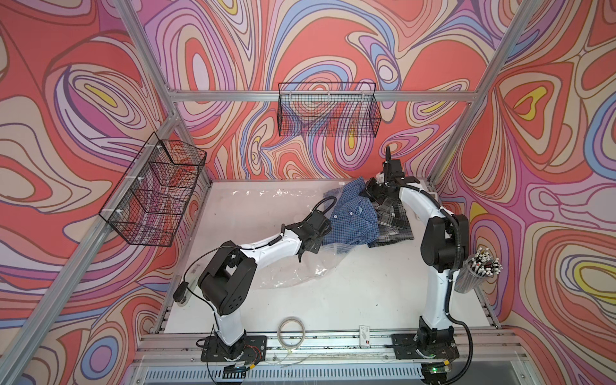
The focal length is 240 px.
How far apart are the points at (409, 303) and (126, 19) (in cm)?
129.2
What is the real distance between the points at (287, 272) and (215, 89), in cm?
75.6
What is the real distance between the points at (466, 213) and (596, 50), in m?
0.595
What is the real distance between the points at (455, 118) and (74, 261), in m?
1.354
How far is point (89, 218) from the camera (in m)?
0.598
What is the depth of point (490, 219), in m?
0.857
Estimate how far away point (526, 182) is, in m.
0.715
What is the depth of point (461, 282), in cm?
82.4
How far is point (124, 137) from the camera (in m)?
0.715
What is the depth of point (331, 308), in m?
0.823
